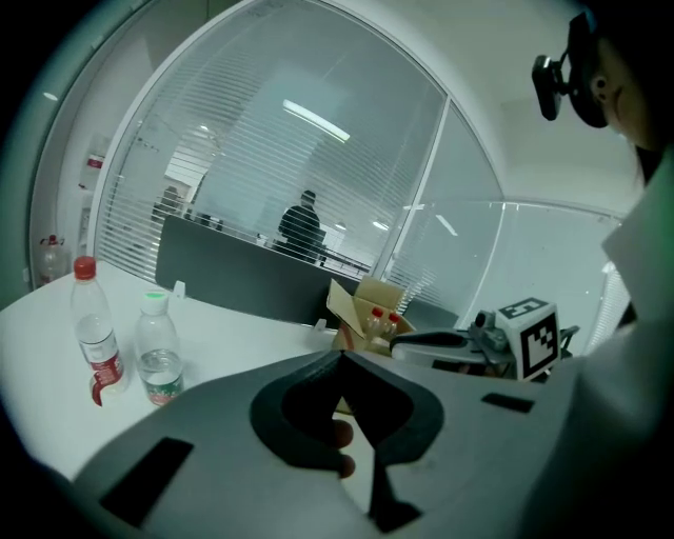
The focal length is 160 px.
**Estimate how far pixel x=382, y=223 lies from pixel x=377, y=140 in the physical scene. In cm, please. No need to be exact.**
38 cm

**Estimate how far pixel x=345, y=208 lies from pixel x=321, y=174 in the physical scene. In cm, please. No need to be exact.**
17 cm

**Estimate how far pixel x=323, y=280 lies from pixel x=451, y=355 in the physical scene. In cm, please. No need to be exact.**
50 cm

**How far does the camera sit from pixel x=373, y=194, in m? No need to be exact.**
0.64 m

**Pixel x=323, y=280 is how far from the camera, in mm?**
598 mm

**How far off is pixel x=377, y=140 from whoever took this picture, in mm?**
572 mm

